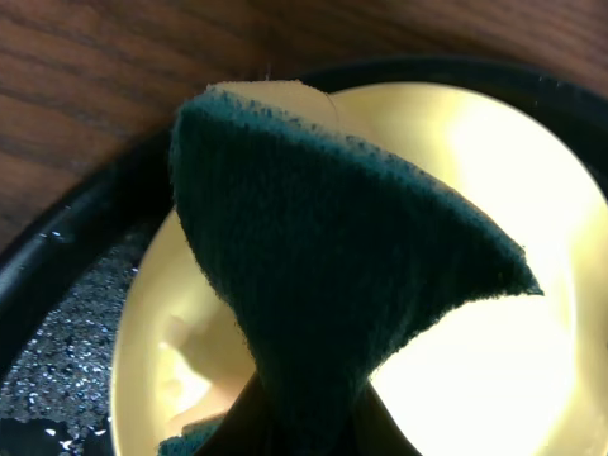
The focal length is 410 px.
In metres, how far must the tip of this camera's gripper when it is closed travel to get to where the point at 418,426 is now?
0.087

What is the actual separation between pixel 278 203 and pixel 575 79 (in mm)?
167

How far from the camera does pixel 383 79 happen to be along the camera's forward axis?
13.9 cm

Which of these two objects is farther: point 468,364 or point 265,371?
point 468,364

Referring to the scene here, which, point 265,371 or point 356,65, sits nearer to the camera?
point 265,371

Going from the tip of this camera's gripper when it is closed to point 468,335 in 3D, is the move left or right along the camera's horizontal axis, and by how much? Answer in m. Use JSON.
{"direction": "right", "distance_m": 0.062}

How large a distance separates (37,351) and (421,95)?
5.80 inches

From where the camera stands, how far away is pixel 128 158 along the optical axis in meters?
0.122

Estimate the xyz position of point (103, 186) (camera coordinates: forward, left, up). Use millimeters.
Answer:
(118, 57, 12)

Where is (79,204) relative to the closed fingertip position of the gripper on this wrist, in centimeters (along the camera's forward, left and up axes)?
(2.0, 6.3, 4.0)

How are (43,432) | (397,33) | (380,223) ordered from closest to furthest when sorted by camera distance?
(380,223) < (43,432) < (397,33)

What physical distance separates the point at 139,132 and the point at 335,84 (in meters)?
0.065

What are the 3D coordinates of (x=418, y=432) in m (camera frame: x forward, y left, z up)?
(0.157, -0.044, -0.079)

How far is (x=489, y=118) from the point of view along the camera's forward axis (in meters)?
0.142

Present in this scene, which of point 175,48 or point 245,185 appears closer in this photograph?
point 245,185

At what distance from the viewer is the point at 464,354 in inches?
6.16

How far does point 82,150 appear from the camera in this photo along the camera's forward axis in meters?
0.128

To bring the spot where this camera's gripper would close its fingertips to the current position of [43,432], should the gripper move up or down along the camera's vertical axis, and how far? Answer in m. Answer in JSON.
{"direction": "down", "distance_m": 0.031}

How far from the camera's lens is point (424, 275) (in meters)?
0.070

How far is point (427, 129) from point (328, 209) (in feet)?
0.312

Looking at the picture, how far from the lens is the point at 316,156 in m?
0.065

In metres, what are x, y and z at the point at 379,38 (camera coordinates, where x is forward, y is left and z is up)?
(0.148, -0.027, 0.069)

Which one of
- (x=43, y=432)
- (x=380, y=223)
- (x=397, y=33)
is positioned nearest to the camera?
(x=380, y=223)

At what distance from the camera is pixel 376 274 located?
68 millimetres

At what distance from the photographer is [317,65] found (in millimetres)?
143

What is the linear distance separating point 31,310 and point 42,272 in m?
0.013
